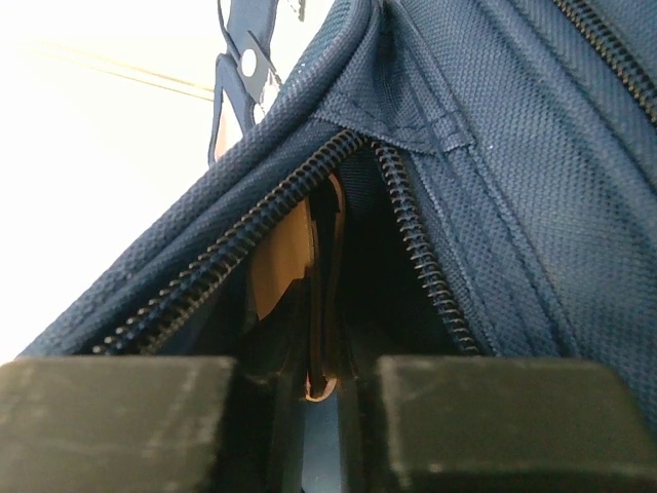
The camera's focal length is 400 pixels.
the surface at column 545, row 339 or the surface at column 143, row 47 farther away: The surface at column 143, row 47
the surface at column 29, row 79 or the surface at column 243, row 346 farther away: The surface at column 29, row 79
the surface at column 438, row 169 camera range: 7.4cm
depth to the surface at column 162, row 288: 6.6cm
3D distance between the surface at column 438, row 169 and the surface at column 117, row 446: 6.4cm
